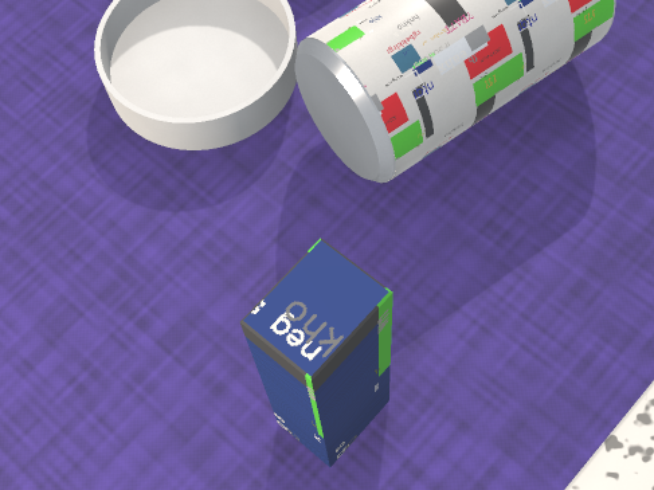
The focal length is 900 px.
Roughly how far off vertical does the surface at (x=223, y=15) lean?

around 90 degrees

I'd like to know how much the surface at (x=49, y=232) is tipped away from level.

around 0 degrees

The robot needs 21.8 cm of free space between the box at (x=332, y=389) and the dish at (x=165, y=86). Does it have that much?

no

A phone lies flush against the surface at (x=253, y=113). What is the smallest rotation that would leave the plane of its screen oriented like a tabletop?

around 90 degrees

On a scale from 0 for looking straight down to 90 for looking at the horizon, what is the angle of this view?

around 27 degrees

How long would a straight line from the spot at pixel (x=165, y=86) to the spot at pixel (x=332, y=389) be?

around 20.3 cm

